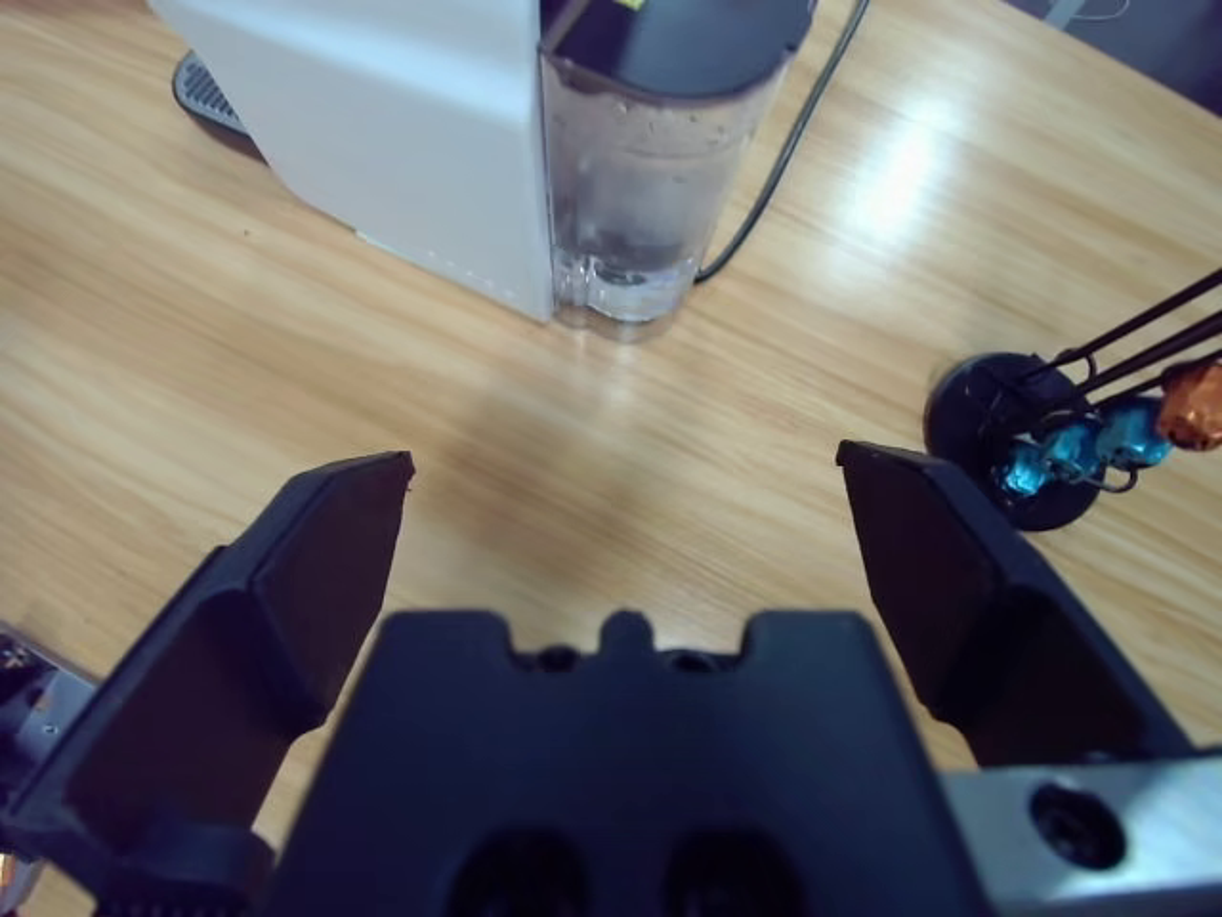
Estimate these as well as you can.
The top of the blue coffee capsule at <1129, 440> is 10.6 cm above the table.
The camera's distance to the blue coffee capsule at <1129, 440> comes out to 23.9 cm.
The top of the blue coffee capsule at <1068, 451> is 7.4 cm above the table.
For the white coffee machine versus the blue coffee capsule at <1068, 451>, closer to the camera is the white coffee machine.
